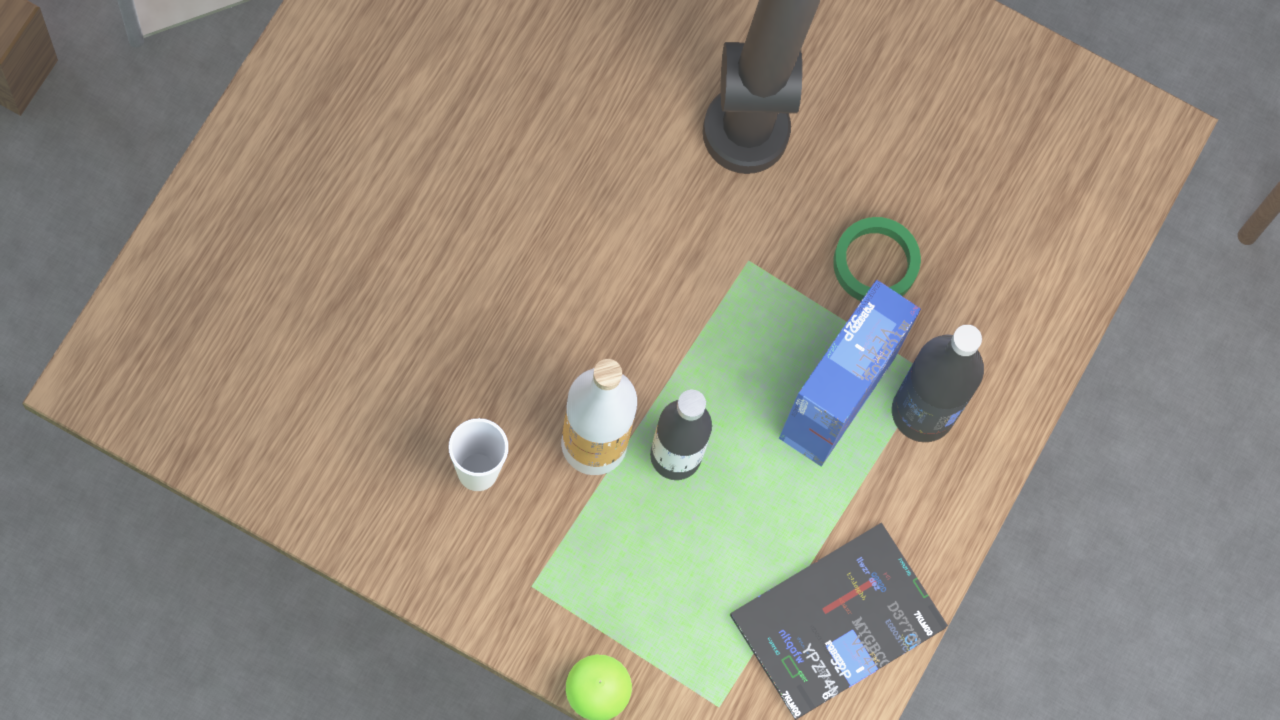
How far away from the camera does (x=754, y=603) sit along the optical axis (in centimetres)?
331.0

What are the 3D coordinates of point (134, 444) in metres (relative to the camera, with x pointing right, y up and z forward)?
(-0.577, -0.096, 3.331)

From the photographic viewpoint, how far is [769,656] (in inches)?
129.68

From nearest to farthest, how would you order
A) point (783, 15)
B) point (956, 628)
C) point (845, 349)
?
1. point (783, 15)
2. point (845, 349)
3. point (956, 628)

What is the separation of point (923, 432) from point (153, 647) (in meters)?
1.204

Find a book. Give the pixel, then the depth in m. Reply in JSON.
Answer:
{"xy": [838, 621], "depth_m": 3.310}

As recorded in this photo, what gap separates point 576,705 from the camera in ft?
10.606

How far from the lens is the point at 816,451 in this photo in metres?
3.332

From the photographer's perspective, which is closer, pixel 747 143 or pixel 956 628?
pixel 747 143

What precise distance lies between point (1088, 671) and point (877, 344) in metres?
1.010

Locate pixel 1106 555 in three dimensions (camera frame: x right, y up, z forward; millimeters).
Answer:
(653, -274, 4085)

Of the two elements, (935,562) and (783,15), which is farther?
(935,562)

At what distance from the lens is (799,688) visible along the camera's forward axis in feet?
10.781

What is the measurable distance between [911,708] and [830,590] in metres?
0.739

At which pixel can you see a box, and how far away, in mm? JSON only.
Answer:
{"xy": [848, 373], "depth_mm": 3196}

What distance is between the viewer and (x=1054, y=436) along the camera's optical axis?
4.128 meters

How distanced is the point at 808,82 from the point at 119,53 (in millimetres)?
1182

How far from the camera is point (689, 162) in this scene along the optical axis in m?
3.468

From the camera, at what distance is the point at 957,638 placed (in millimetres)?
4039
